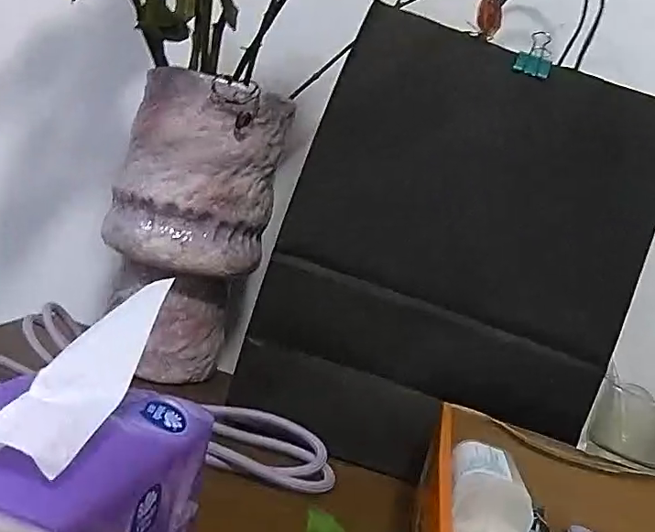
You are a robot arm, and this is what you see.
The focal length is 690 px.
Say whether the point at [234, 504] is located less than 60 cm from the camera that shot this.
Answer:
Yep
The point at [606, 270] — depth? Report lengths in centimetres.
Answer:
45
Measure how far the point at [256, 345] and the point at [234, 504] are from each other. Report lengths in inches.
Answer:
6
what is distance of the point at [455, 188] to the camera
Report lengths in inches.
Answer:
18
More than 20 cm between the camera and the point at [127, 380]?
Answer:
Yep
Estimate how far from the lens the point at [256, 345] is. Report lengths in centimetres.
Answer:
48
